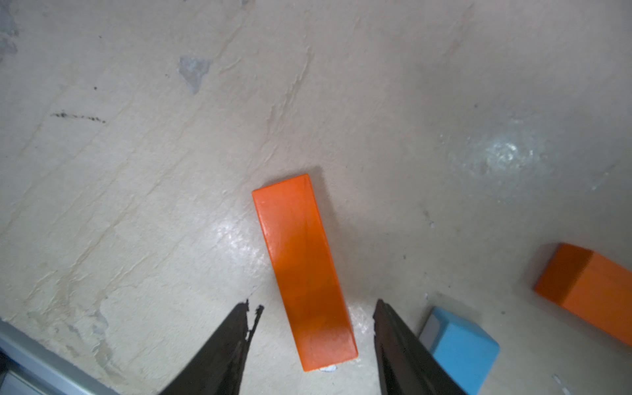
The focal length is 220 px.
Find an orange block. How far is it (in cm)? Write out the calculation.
Location: (286, 206)
Edges: (277, 281), (333, 265)
Size in pixels = sqrt((333 - 277)^2 + (281 - 265)^2) = 58 px
Actual size: about 2.8 cm
Distance from the camera = focal length * actual size / size in pixels = 220 * 2.8 / 58 = 10.6 cm
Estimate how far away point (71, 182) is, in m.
0.122
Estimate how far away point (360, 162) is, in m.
0.116
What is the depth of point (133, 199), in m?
0.121
